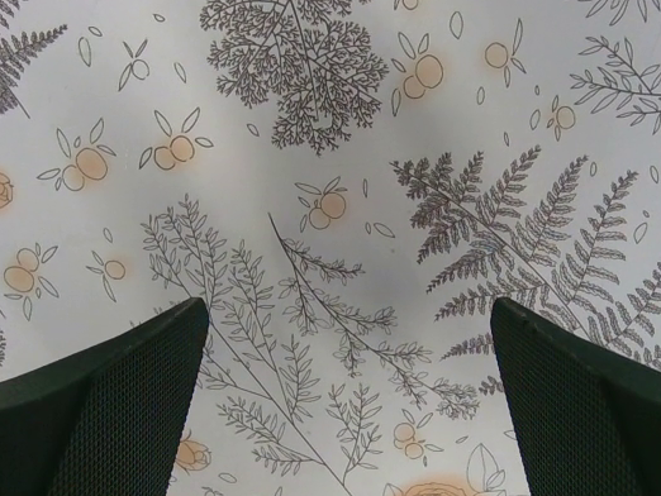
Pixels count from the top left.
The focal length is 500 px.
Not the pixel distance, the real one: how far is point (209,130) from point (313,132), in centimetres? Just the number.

3.9

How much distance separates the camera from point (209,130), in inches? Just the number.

7.4

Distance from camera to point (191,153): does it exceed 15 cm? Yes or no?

yes

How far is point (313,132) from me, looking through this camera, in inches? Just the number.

7.3

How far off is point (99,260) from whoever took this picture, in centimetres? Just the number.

20.6

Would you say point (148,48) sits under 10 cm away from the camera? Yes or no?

no

